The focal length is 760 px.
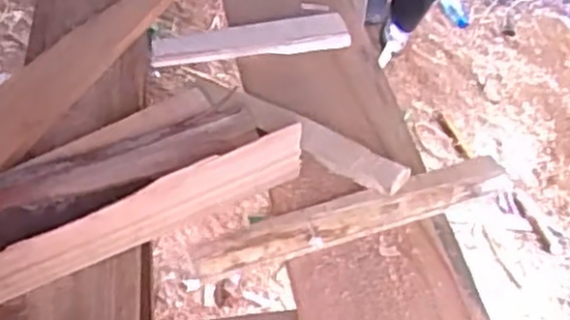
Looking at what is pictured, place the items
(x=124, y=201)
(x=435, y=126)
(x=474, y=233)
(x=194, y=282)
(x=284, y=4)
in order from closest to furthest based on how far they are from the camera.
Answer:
(x=124, y=201) → (x=284, y=4) → (x=194, y=282) → (x=474, y=233) → (x=435, y=126)

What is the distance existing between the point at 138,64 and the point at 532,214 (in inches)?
64.71

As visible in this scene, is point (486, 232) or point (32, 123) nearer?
point (32, 123)

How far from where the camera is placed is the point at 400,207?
2.708 ft

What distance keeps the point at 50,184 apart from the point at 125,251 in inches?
4.28

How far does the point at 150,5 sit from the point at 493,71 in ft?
6.182

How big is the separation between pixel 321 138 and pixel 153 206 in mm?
210

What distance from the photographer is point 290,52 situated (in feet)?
3.339

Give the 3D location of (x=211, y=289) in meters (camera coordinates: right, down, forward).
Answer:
(-0.147, 0.258, 1.522)

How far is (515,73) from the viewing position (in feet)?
8.814

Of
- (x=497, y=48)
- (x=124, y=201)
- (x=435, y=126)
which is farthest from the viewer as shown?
(x=497, y=48)

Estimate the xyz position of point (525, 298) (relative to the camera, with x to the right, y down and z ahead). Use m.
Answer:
(0.683, 0.394, 2.191)

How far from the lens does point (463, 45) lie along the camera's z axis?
8.952 feet

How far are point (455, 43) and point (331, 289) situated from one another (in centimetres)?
210.5

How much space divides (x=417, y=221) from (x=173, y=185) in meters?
0.266

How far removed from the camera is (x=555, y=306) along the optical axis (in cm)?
220.2

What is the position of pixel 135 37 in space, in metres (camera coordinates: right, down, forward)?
(-0.199, -0.164, 1.013)

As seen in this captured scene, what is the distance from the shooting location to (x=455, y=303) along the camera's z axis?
0.777m

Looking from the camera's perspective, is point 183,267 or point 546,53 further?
point 546,53

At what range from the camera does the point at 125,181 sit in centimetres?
80.4

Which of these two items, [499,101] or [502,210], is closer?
[502,210]

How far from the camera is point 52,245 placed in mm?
730

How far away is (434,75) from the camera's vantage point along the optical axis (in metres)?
2.623
